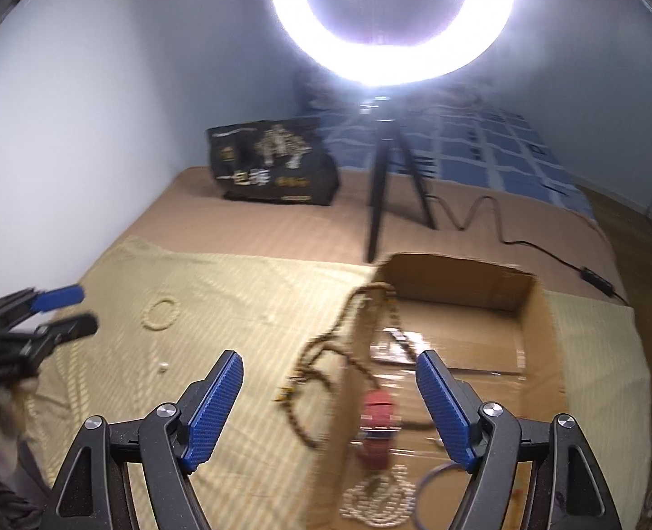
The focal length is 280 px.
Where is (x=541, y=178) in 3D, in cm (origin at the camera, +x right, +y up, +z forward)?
(52.6, 22.2, 50.9)

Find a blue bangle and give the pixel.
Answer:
(431, 485)

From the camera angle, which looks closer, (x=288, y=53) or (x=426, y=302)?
(x=426, y=302)

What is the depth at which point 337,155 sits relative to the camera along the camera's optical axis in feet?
2.065

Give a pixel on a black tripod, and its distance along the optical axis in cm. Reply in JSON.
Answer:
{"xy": [383, 179], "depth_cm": 31.7}

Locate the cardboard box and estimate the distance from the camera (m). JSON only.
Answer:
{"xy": [465, 282], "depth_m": 0.255}

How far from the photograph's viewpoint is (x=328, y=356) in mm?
261

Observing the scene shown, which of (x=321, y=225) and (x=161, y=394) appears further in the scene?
(x=321, y=225)

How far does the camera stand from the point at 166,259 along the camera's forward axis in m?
0.406

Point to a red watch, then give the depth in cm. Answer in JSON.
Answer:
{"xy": [378, 426], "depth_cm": 15.4}

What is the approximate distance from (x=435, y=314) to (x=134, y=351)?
1.212 feet

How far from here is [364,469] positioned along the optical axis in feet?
0.569

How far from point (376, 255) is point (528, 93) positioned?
1.437m

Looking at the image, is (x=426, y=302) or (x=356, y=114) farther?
(x=356, y=114)

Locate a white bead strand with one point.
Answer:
(375, 499)

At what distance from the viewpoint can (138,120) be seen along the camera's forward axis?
1.563ft

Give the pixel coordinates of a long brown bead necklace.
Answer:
(333, 347)

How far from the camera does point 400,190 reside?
470mm

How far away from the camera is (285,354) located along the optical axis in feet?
0.882

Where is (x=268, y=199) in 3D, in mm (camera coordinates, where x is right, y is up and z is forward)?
(-106, 121, 497)

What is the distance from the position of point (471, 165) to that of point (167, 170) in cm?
74.2

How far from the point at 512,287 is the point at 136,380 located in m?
0.434

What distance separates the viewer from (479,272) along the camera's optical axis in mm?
243
